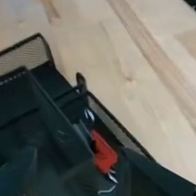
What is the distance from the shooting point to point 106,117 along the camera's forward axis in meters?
0.287

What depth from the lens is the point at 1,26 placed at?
45.7cm

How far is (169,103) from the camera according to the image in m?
0.316

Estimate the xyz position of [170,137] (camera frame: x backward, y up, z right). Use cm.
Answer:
(-28.8, -3.7, 6.5)

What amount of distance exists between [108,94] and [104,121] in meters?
0.051

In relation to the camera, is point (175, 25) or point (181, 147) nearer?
point (181, 147)

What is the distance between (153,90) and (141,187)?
0.254 meters

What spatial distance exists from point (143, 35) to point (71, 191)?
9.12 inches

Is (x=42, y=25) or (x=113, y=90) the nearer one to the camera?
(x=113, y=90)

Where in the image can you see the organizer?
(39, 140)

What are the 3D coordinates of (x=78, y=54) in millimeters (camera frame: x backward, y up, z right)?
(-387, 56, -27)

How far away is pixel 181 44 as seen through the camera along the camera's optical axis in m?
0.379

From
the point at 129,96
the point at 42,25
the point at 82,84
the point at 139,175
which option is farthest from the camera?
the point at 42,25

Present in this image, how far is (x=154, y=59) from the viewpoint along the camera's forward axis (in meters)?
0.365

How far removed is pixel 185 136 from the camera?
0.287 metres

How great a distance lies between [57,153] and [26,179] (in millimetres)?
195

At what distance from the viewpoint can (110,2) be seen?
46.5cm

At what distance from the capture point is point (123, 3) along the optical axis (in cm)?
45.8
